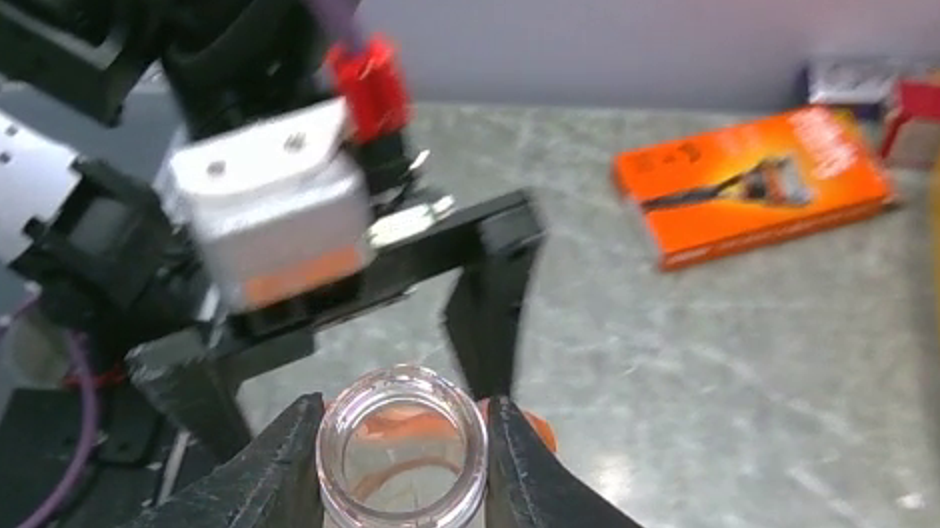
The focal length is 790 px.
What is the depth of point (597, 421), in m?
0.51
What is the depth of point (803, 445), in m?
0.49
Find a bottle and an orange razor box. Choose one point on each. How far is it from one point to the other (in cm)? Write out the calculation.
Bottle: pixel (403, 443), depth ≈ 13.5 cm
Orange razor box: pixel (735, 189), depth ≈ 58.3 cm
Offset in the image plane ≈ 25.8 cm
Depth offset = 58.3 − 13.5 = 44.8 cm
Straight-line distance = √(offset in the image plane² + depth offset²) = √(25.8² + 44.8²) = 51.7 cm
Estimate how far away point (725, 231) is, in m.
0.56
